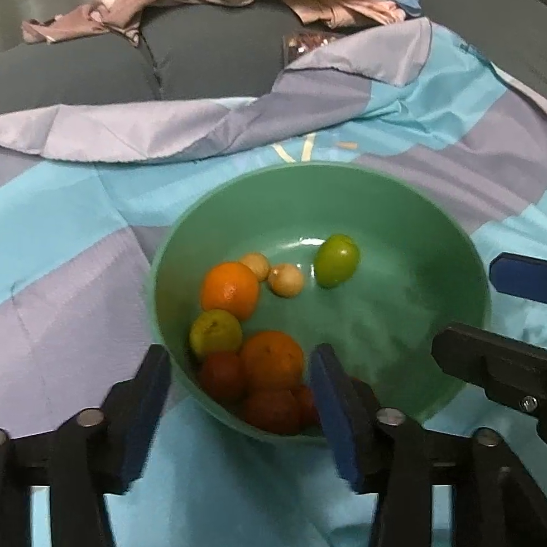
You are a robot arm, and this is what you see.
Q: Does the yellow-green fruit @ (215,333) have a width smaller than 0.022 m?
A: No.
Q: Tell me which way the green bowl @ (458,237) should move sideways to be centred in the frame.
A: Left.
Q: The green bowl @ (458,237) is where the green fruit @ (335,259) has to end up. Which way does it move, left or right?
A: Right.
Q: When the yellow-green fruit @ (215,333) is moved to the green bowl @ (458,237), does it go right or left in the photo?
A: Right.
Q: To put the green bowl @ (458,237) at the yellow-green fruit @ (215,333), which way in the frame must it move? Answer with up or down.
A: Down.
